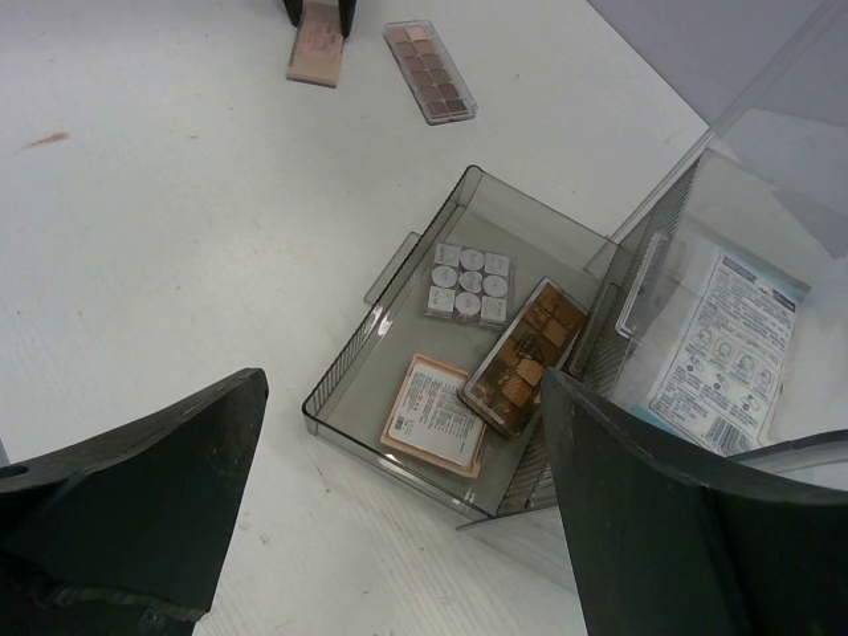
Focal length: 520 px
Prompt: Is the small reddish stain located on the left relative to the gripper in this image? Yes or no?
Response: Yes

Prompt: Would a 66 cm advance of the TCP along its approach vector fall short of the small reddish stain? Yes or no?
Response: No

